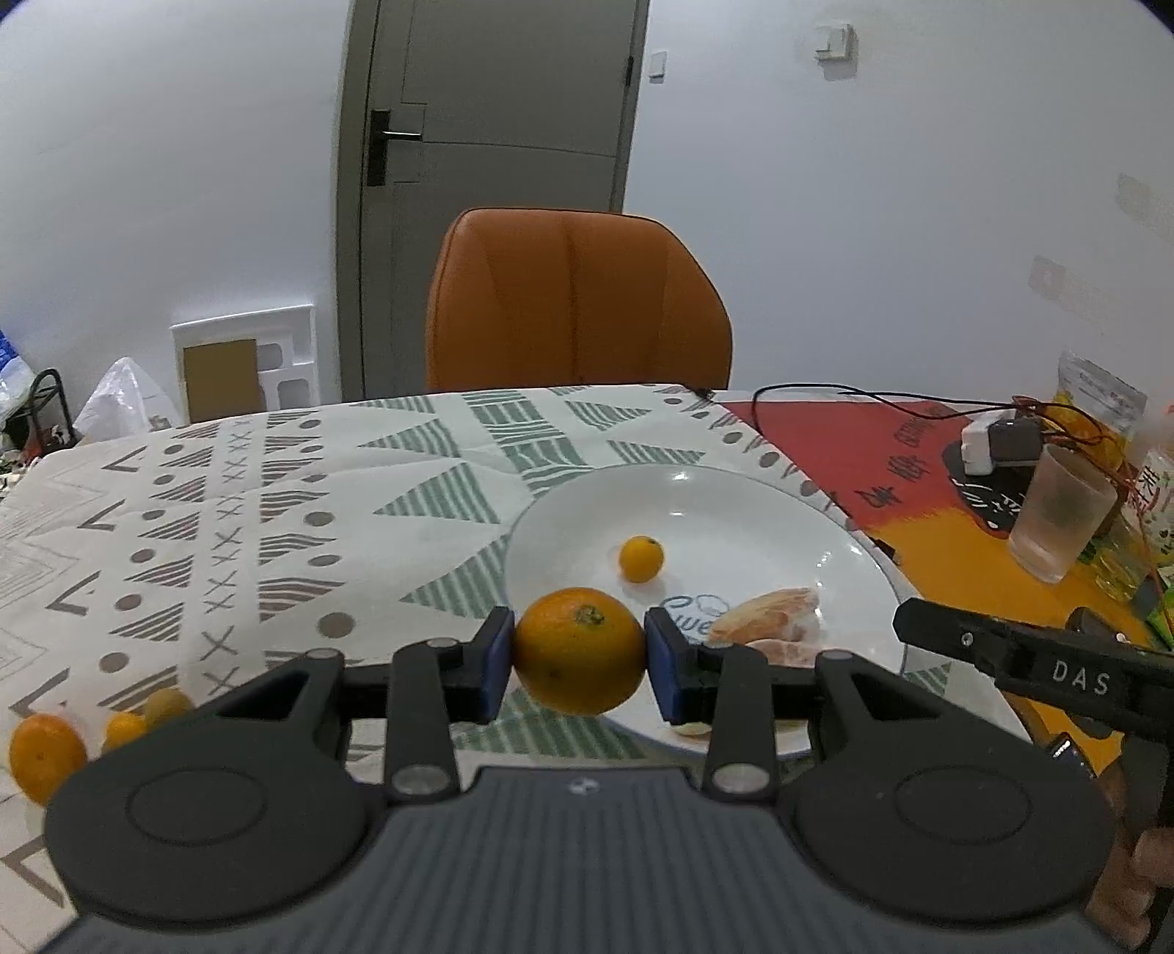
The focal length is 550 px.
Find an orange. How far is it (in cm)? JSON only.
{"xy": [577, 643], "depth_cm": 12.7}
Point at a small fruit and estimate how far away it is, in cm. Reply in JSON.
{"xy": [642, 558], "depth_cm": 29.0}
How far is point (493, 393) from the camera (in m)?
0.500
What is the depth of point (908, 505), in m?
0.430
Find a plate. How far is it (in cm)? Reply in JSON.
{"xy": [735, 538], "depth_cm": 32.9}
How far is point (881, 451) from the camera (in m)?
0.520
